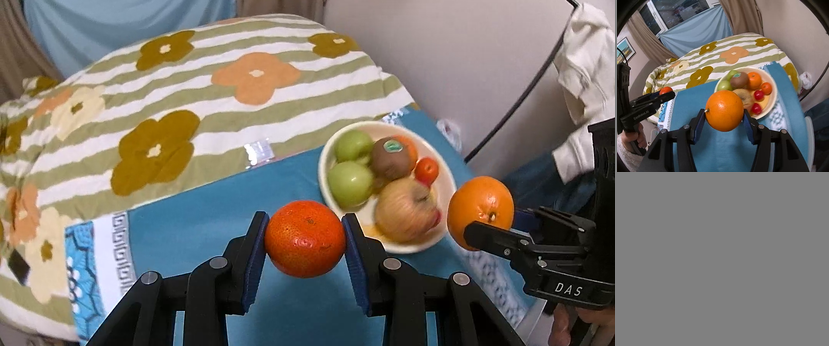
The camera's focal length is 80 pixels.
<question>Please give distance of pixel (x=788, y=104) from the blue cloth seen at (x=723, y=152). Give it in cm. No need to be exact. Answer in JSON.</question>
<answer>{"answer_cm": 25}</answer>
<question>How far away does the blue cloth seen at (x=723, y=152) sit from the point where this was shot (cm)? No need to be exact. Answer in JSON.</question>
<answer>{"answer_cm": 19}</answer>
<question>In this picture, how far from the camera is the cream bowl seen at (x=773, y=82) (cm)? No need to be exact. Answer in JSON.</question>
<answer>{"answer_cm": 22}</answer>
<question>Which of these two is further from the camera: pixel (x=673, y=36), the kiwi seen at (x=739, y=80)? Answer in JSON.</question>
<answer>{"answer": "pixel (x=673, y=36)"}</answer>
